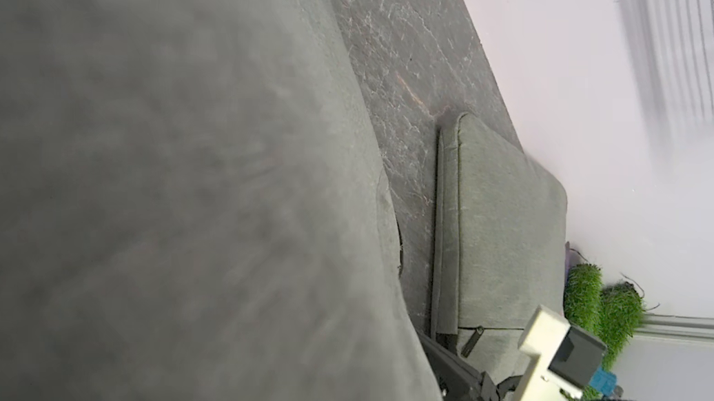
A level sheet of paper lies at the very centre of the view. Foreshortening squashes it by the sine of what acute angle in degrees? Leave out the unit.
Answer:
41
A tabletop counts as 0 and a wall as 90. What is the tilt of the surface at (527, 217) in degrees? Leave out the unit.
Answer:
7
